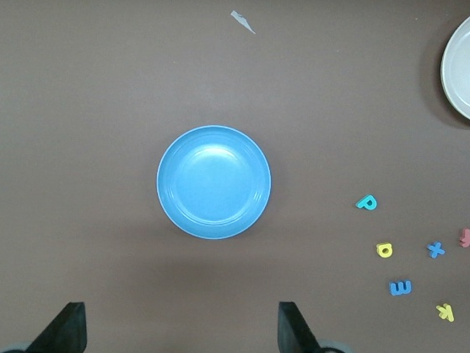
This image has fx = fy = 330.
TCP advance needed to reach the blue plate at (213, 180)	424 mm
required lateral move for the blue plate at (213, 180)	right
